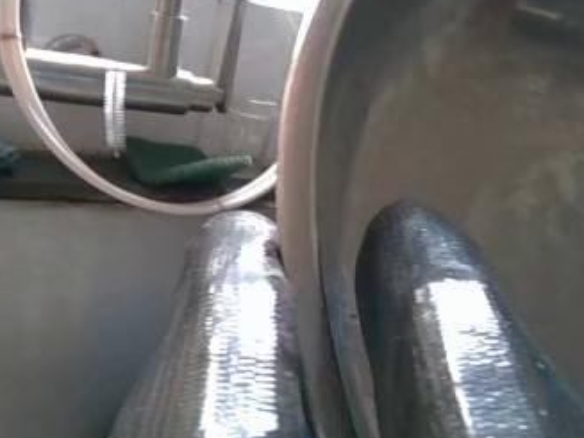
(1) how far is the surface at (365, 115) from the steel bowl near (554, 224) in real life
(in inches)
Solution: 2.3
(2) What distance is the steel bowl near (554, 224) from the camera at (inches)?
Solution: 6.5
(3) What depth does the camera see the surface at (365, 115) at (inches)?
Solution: 5.4
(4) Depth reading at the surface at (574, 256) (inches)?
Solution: 6.5
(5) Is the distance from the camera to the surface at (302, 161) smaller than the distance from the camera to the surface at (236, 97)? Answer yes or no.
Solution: yes
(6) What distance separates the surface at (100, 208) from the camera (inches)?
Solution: 17.9
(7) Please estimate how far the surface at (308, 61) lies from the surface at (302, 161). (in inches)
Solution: 0.7
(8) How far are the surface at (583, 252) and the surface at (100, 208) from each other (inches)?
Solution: 13.6
